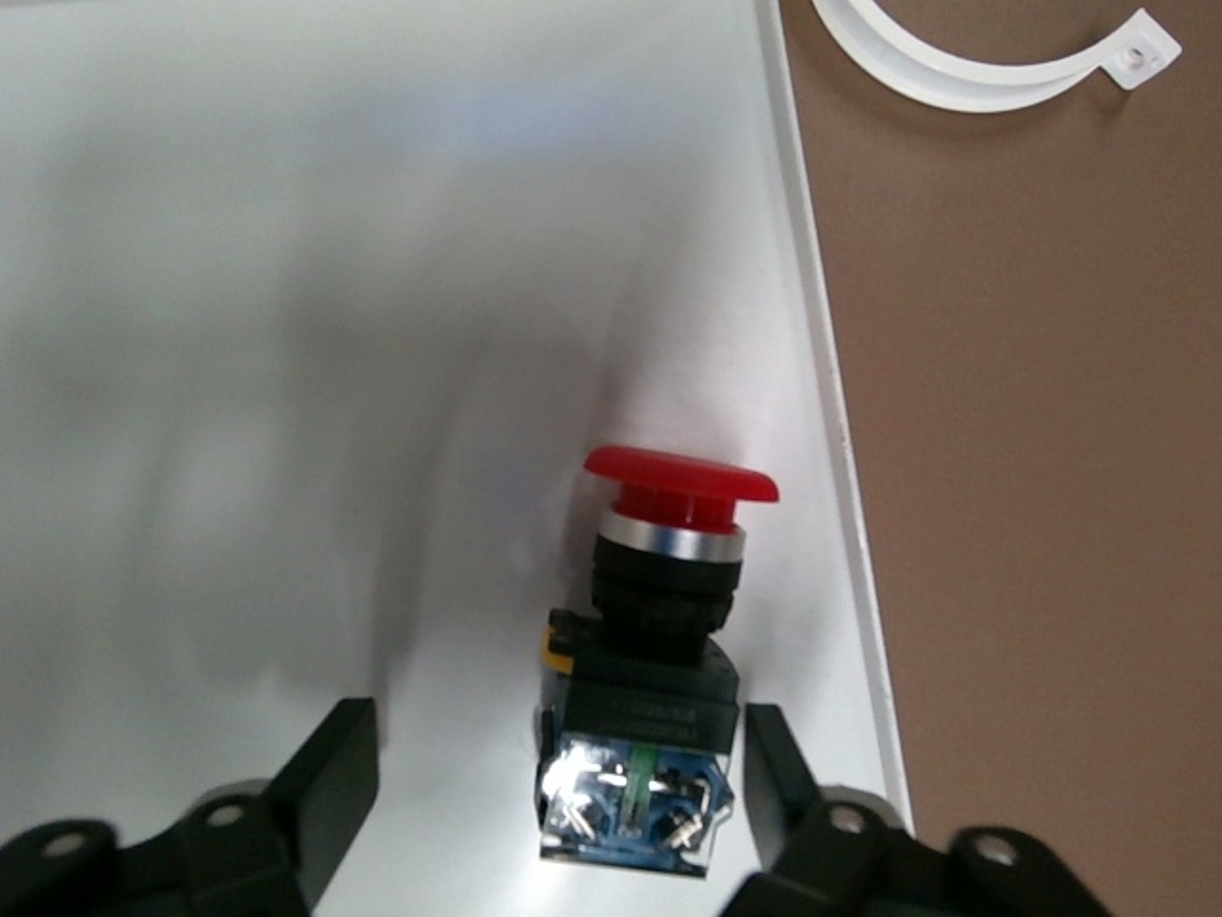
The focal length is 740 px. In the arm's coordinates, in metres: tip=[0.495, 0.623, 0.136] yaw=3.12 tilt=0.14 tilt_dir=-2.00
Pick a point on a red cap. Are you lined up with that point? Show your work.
Red cap: pixel (680, 491)
Going straight down, the gripper lands at: (567, 730)
Offset right in the image ≈ 0.022 m
Offset up in the image ≈ 0.053 m
Image right, in the arm's axes = (cos(yaw), sin(yaw)) = (cos(3.12), sin(3.12)) = (-1.000, 0.022)
Image up, in the arm's axes = (-sin(yaw), cos(yaw)) = (-0.022, -1.000)
Move = offset right × image right + offset up × image up = 0.022 × (-1.000, 0.022) + 0.053 × (-0.022, -1.000) = (-0.023, -0.053) m
Target = tip + move = (0.495, 0.623) + (-0.023, -0.053) = (0.472, 0.570) m
Distance to move = √((-0.023)² + (-0.053)²) = 0.058 m
Lined up (within 0.02 m)? 0.058 ≥ 0.02, so no
